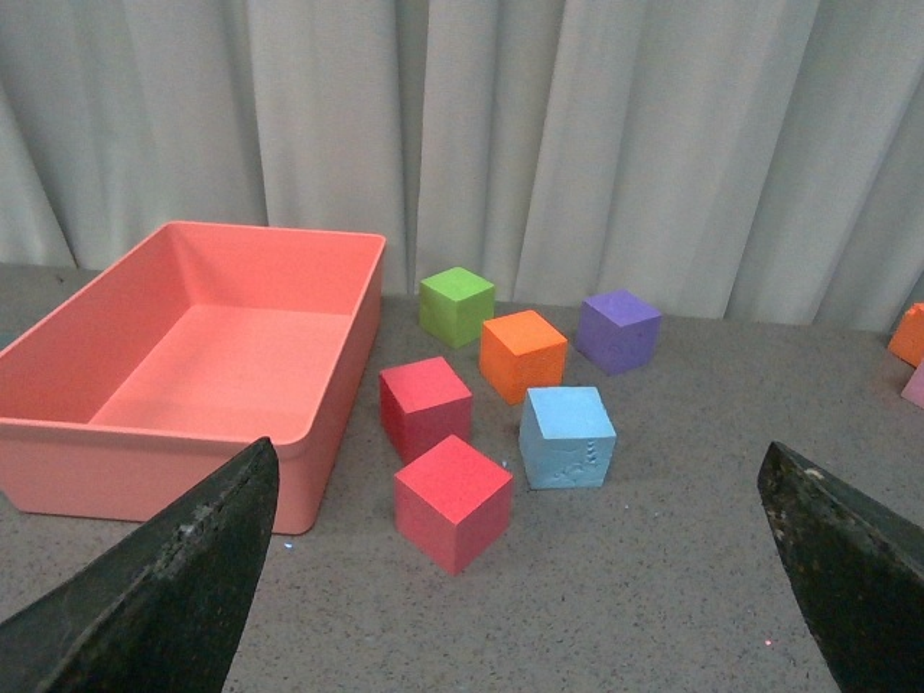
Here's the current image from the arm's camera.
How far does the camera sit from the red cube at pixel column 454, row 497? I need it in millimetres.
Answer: 376
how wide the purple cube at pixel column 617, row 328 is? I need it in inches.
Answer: 3.2
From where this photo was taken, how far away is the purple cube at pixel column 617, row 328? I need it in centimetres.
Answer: 57.1
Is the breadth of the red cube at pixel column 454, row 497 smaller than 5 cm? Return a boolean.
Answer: False
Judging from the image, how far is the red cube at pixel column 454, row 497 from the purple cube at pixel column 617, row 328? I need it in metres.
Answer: 0.279
